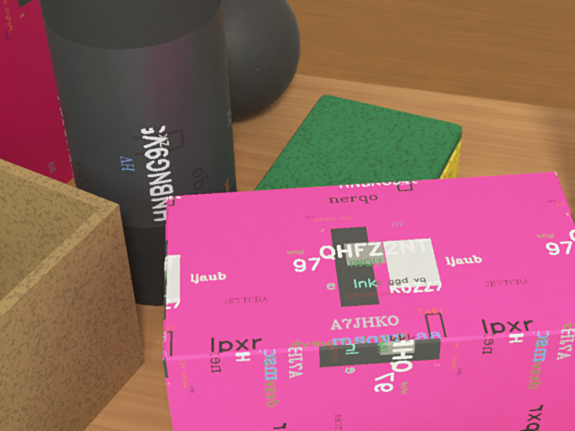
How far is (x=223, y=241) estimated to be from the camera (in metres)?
0.355

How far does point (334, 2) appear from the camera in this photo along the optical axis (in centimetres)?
203.9

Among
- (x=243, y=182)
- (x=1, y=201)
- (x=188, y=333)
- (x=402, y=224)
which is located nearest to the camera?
(x=188, y=333)

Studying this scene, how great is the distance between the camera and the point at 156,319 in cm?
43.1

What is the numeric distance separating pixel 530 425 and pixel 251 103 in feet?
0.675

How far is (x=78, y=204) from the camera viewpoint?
370mm

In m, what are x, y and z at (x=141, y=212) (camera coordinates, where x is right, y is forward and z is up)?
(-0.052, 0.405, 0.001)

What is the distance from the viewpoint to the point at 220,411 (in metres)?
0.335

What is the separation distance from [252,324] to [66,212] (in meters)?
0.085

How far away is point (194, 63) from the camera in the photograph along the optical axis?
37.5 cm

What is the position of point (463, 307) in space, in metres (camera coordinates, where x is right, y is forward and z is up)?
(0.051, 0.331, -0.026)

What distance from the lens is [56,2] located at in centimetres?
35.9

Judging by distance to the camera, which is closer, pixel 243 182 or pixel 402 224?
pixel 402 224

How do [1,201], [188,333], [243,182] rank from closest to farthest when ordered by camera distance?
[188,333] → [1,201] → [243,182]

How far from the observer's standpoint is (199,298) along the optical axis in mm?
337

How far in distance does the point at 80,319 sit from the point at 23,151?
0.118 metres

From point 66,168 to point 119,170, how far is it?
102 mm

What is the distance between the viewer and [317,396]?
1.095 feet

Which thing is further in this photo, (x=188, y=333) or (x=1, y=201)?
(x=1, y=201)

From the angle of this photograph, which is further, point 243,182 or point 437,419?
point 243,182

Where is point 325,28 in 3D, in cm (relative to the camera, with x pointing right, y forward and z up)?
(6.6, 197.5, 32.2)

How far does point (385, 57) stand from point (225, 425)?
1.606 meters

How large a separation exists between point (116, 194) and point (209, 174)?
0.034 metres
